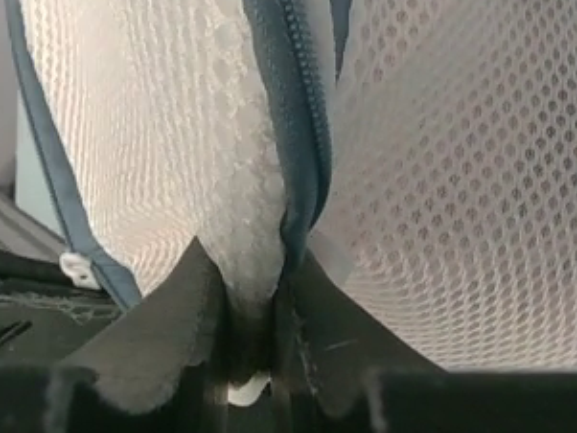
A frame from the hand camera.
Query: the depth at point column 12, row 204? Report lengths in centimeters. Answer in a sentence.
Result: Along the camera's viewing axis, point column 12, row 204 is 71.1 centimeters out.
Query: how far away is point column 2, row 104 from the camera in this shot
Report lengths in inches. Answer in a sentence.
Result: From where the picture was taken, point column 2, row 104 is about 28.9 inches away.
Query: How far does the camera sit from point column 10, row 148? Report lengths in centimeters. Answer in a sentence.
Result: The camera sees point column 10, row 148 at a depth of 75.2 centimeters.
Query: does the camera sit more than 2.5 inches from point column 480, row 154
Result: Yes.
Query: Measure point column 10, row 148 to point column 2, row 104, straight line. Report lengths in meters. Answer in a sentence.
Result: Between point column 10, row 148 and point column 2, row 104, the distance is 0.047 meters.
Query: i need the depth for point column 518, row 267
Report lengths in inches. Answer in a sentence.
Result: Point column 518, row 267 appears at a camera distance of 6.7 inches.
